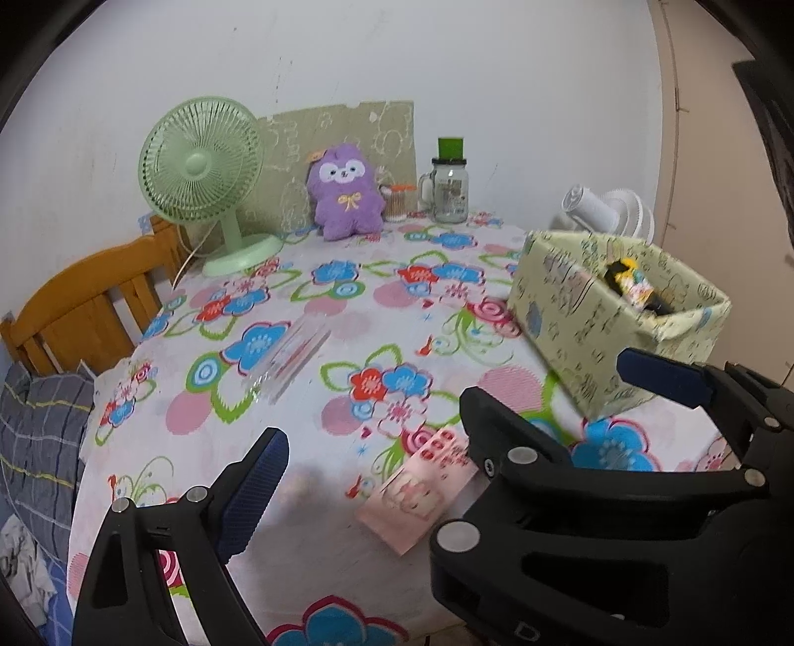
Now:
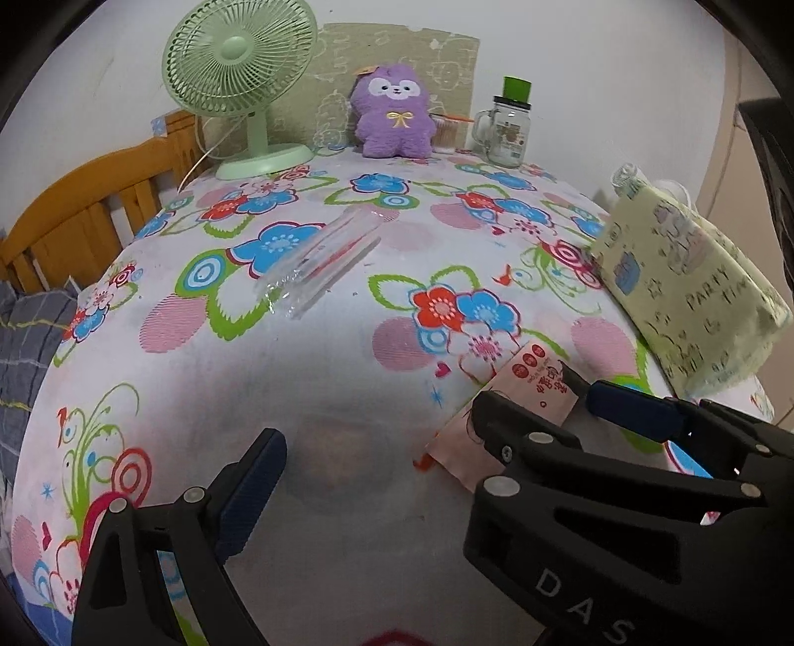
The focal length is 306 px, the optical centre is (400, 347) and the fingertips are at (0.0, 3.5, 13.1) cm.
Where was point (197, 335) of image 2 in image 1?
[208, 420]
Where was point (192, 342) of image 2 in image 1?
[204, 426]
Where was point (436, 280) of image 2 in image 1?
[369, 362]
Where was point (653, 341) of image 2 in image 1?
[561, 374]
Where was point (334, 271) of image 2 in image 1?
[294, 367]
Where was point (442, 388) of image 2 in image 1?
[365, 445]
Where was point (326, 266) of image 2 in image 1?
[287, 365]
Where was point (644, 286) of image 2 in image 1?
[546, 329]
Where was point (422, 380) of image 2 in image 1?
[352, 441]
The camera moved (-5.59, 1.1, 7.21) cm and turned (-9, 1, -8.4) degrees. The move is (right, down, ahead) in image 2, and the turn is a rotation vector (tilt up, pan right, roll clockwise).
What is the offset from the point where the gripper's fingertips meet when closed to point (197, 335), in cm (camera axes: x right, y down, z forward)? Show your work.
Match in image 1: (208, 420)
Lens distortion: too large to triangulate
Estimated depth ≈ 15.6 cm
Right of the camera ≈ -12.3 cm
Down from the camera ≈ -0.7 cm
From the fingertips = (right, down, depth) - fingertips = (-12.3, -0.7, 15.6) - (0.0, 3.5, 13.1) = (-12.3, -4.2, 2.5) cm
Would the fingertips close on that exact spot? no
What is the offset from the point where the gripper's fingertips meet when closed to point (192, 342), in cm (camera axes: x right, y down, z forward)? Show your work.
Match in image 1: (204, 426)
Lens distortion: too large to triangulate
Estimated depth ≈ 15.3 cm
Right of the camera ≈ -12.5 cm
Down from the camera ≈ -0.3 cm
From the fingertips = (right, down, depth) - fingertips = (-12.5, -0.3, 15.3) - (0.0, 3.5, 13.1) = (-12.5, -3.8, 2.2) cm
Would the fingertips close on that exact spot? no
